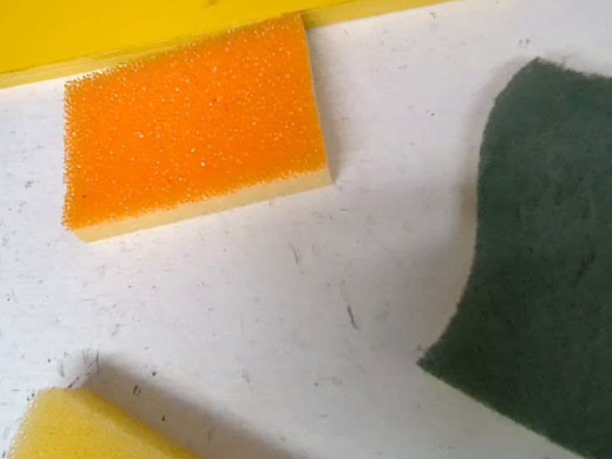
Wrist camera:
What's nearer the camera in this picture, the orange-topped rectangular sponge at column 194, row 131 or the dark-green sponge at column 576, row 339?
The dark-green sponge

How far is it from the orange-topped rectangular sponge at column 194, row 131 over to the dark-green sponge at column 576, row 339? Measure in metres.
0.152 m

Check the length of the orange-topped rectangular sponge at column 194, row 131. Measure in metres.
0.113 m

